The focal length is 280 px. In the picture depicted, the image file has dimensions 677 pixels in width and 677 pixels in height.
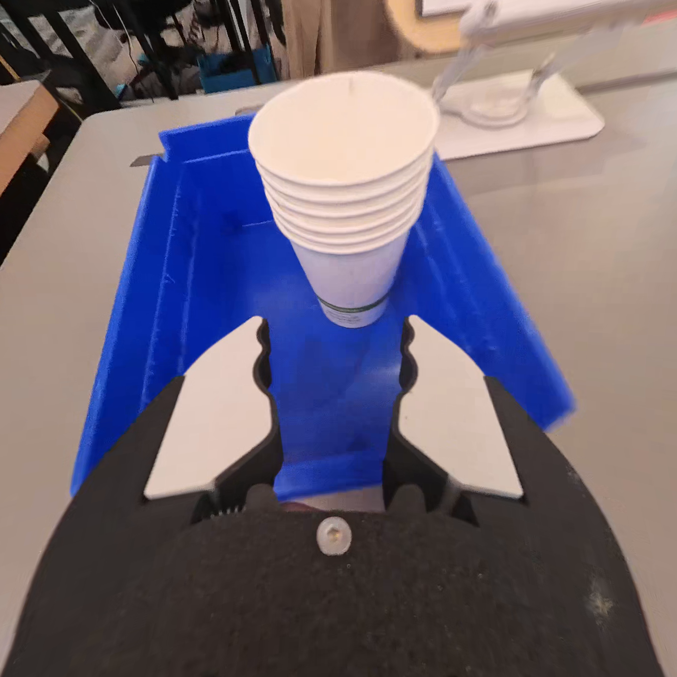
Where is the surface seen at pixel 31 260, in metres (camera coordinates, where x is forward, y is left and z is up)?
(0.340, 0.368, 0.093)

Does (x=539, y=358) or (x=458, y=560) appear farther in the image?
(x=539, y=358)

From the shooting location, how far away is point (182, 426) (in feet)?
0.240

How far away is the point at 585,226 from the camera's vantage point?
0.283 m

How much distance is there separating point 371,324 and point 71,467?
0.270m

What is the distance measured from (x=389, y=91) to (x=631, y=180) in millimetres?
336

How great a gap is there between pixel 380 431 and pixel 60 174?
1.894ft

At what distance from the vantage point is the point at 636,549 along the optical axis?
0.558 ft

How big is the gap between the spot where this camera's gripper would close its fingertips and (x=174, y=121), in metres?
0.533

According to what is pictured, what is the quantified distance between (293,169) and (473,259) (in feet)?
0.364

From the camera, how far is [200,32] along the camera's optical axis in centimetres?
221.7

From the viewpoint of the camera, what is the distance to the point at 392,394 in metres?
0.226

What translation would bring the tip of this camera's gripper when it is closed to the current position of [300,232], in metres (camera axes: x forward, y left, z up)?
(0.006, 0.019, 0.046)

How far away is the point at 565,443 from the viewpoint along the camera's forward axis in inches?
7.85

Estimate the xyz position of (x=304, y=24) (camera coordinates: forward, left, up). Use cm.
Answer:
(109.1, 13.2, 120.4)

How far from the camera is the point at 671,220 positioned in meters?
0.276

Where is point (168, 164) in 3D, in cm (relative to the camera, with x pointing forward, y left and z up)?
(24.2, 14.5, 14.9)

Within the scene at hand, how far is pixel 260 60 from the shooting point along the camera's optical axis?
169.4 cm

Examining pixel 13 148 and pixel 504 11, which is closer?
pixel 504 11

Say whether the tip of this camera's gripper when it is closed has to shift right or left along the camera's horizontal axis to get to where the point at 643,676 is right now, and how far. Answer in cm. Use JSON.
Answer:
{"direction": "right", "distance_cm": 4.3}

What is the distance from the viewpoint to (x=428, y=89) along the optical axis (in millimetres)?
425

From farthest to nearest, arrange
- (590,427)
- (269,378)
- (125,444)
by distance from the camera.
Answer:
(590,427) > (269,378) > (125,444)

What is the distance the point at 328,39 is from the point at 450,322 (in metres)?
1.483

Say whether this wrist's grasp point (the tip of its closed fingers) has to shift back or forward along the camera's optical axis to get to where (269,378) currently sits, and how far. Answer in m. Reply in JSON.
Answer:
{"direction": "back", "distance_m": 0.035}

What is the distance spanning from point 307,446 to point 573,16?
40.1 cm

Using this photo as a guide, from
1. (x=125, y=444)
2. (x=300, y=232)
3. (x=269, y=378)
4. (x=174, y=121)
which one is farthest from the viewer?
(x=174, y=121)

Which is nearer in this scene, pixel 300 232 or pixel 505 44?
pixel 300 232
